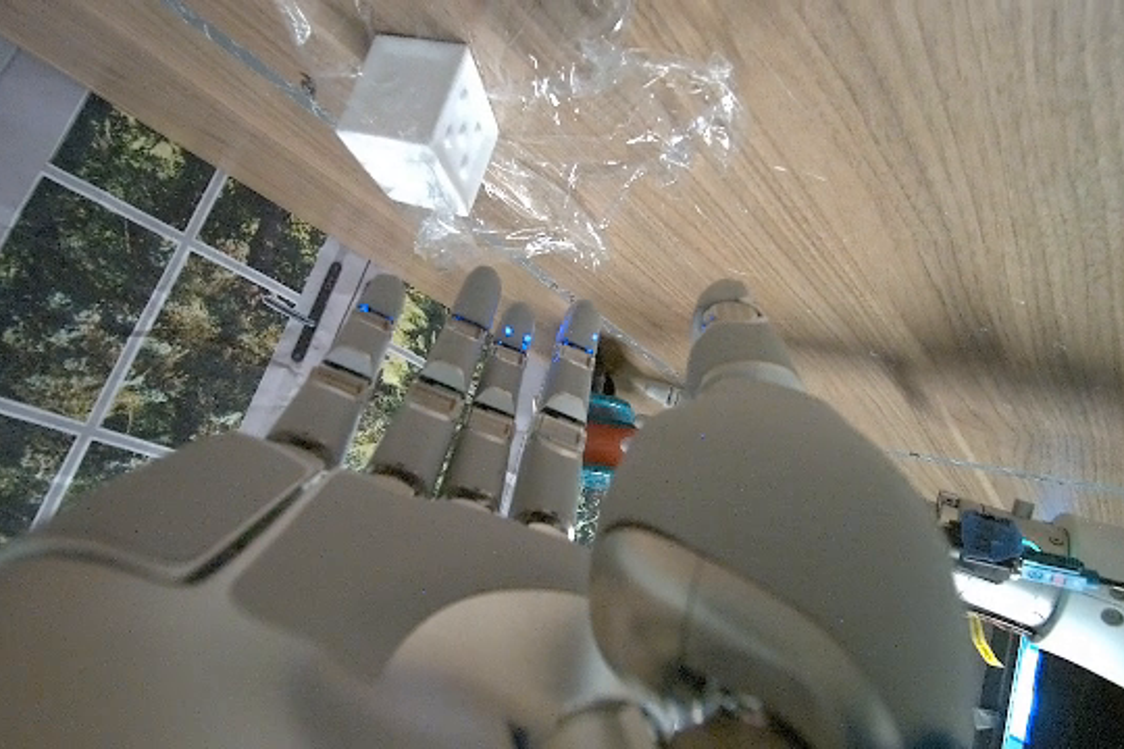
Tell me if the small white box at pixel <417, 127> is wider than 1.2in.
yes
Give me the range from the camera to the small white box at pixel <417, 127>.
approximately 0.214m
